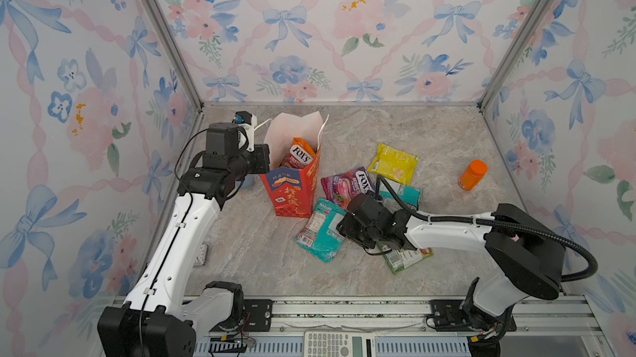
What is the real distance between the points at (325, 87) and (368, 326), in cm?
82.5
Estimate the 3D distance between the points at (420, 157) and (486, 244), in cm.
61.5
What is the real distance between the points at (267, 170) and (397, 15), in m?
0.672
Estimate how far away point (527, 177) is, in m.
1.013
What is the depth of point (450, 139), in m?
1.122
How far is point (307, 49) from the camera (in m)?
1.076
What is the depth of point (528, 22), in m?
0.965
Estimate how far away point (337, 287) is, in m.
0.803
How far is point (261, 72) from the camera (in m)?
1.156
